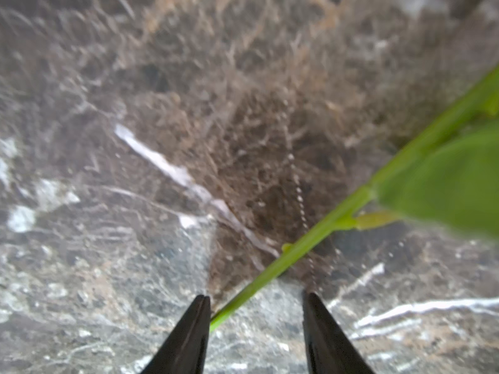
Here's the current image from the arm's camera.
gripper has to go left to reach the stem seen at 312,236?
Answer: Nope
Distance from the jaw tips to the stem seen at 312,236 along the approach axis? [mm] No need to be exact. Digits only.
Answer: 7
